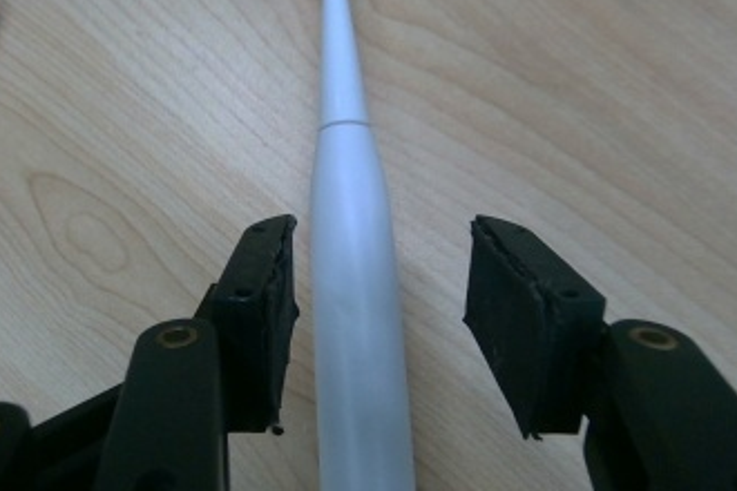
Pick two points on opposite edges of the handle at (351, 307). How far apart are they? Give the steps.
Real size ≈ 2.3 cm
Opposite edges: (316, 310), (399, 305)
Size in pixels = √((399 - 316)² + (310 - 305)²) = 83 px
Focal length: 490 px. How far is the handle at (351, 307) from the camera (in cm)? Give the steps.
Distance from the camera = focal length × real size / size in pixels = 490 × 2.3 / 83 = 13.6 cm
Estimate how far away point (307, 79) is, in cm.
16.2
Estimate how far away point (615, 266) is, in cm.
15.0
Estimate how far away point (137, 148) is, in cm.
15.9
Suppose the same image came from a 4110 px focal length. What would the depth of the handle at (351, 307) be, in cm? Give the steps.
Distance from the camera = focal length × real size / size in pixels = 4110 × 2.3 / 83 = 113.9 cm
